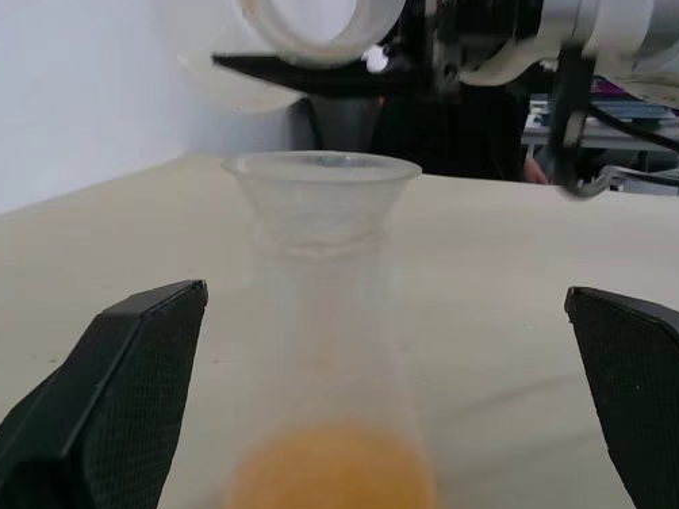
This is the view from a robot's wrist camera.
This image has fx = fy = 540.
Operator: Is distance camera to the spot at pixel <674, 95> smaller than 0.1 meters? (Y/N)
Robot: N
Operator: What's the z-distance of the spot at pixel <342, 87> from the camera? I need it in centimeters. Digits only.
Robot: 19.5
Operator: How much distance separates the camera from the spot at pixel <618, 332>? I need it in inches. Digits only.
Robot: 3.3
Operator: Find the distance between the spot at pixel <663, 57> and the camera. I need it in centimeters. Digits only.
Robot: 22.8
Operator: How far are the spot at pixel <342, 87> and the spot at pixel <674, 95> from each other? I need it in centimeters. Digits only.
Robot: 16.6
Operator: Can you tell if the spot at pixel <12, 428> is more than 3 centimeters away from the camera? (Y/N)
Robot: Y
